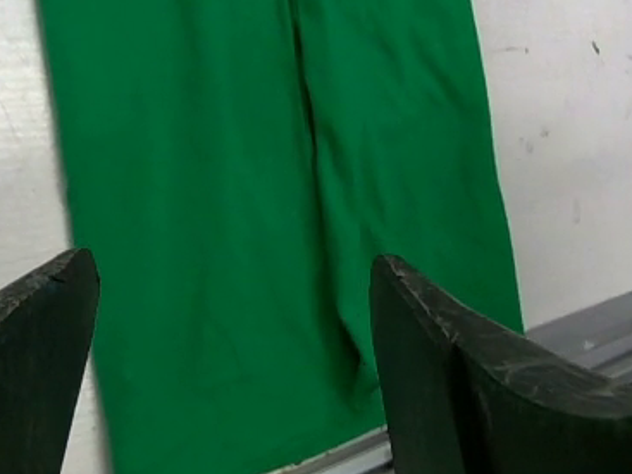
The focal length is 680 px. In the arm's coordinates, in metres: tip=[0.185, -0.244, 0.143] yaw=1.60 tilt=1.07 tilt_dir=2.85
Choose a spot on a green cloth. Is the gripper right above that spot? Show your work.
Green cloth: at (257, 21)
Where the gripper would land: (77, 264)
Gap right in the picture ~ 0.074 m
Gap up in the picture ~ 0.106 m
Picture right, in the arm's axes = (cos(yaw), sin(yaw)) = (cos(1.60), sin(1.60)) = (-0.029, 1.000)
Picture up, in the arm's axes = (-sin(yaw), cos(yaw)) = (-1.000, -0.029)
Move = gap right * picture right + gap up * picture up = 0.074 * (-0.029, 1.000) + 0.106 * (-1.000, -0.029) = (-0.108, 0.071) m
Target = tip + move = (0.185, -0.244) + (-0.108, 0.071) = (0.077, -0.173) m
Distance to move = sqrt((-0.108)**2 + 0.071**2) = 0.129 m
Lined up (within 0.02 m)? 0.129 >= 0.02, so no
